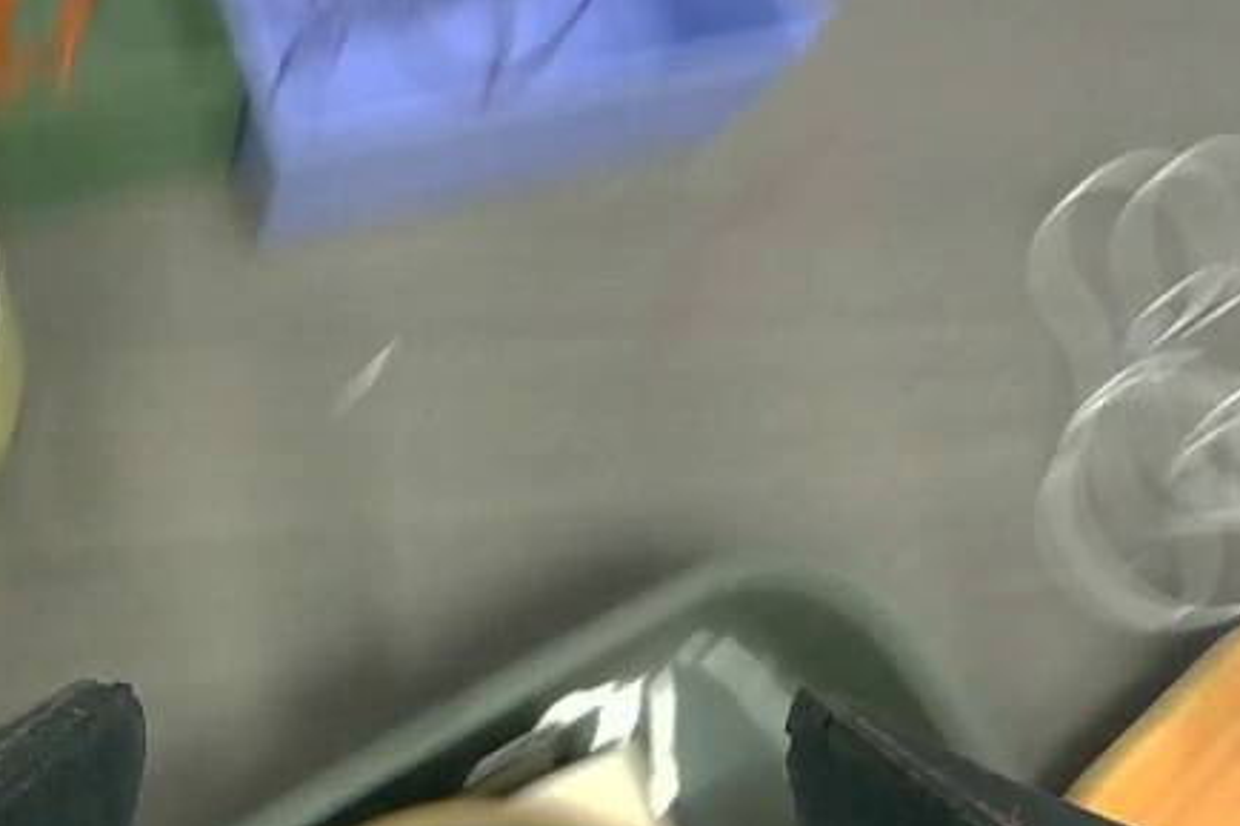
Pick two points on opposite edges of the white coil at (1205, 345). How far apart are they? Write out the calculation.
Actual size ≈ 20.3 cm
Opposite edges: (1200, 144), (1213, 624)
Size in pixels = sqrt((1213 - 1200)^2 + (624 - 144)^2) = 480 px
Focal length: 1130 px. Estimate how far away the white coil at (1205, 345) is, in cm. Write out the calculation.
Distance from the camera = focal length * actual size / size in pixels = 1130 * 20.3 / 480 = 47.8 cm
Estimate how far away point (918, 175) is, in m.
0.43
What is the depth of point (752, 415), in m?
0.40
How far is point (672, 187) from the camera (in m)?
0.40
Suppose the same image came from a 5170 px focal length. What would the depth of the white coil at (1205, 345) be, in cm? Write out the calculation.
Distance from the camera = focal length * actual size / size in pixels = 5170 * 20.3 / 480 = 218.6 cm
